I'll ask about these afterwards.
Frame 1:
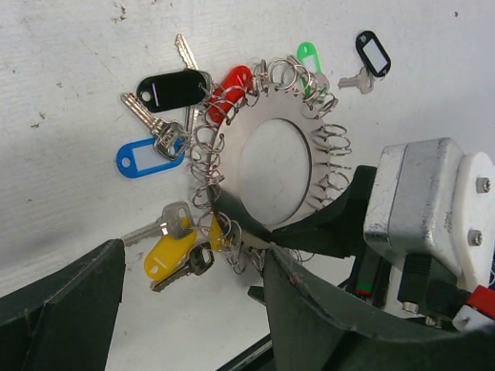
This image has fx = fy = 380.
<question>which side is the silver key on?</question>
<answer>left</answer>
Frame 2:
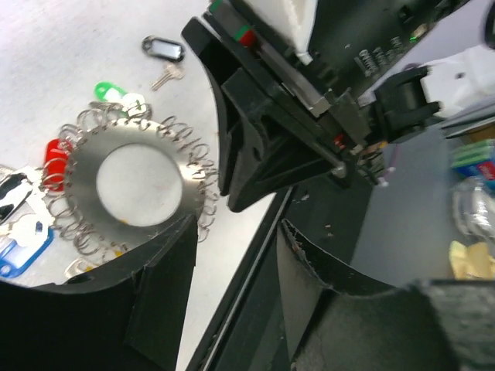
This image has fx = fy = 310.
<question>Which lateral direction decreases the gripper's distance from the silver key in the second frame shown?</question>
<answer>left</answer>
